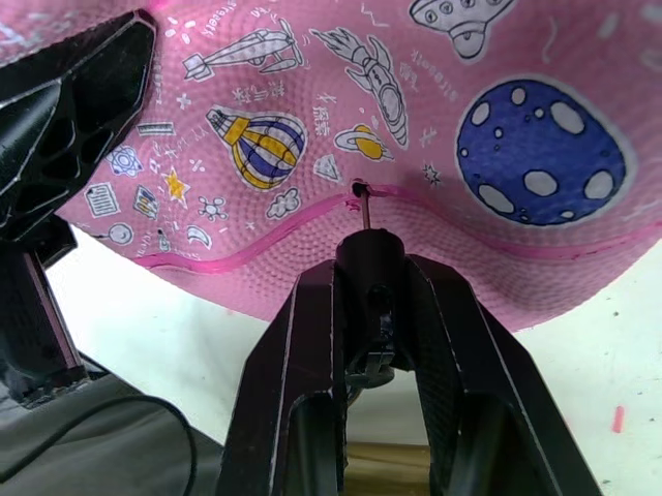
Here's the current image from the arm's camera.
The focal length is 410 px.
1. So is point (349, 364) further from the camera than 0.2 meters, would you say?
nope
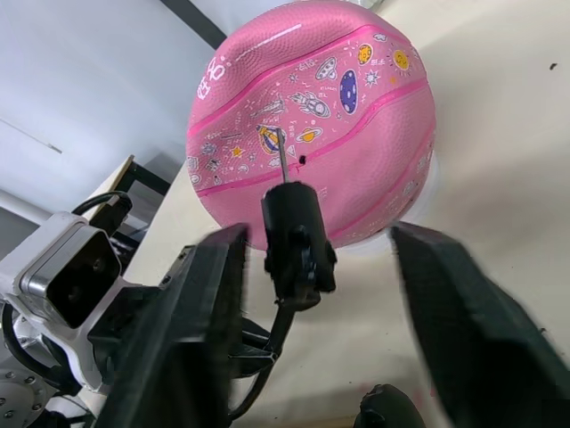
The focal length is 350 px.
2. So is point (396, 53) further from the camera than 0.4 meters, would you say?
nope
